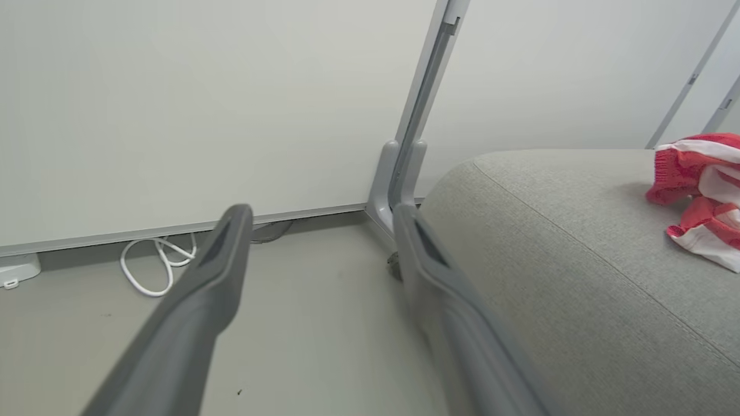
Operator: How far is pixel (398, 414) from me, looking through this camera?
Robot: Approx. 57.1 cm
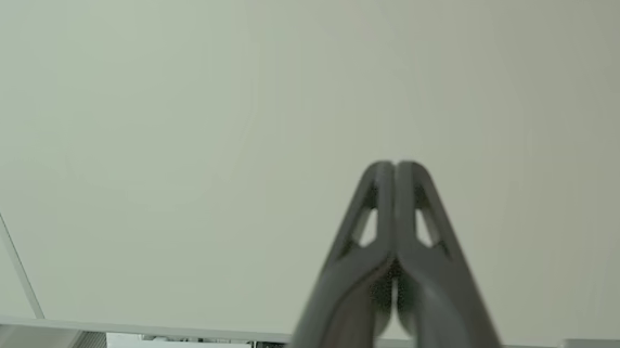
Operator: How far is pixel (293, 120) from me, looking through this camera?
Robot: Approx. 79.4 cm
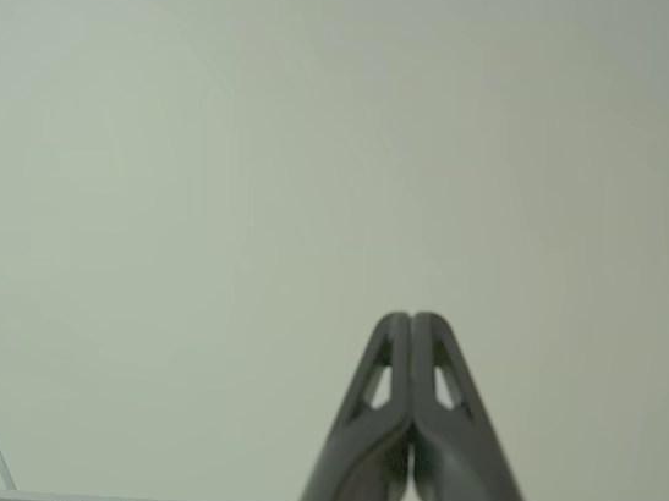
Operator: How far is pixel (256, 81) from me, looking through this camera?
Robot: Approx. 70.3 cm
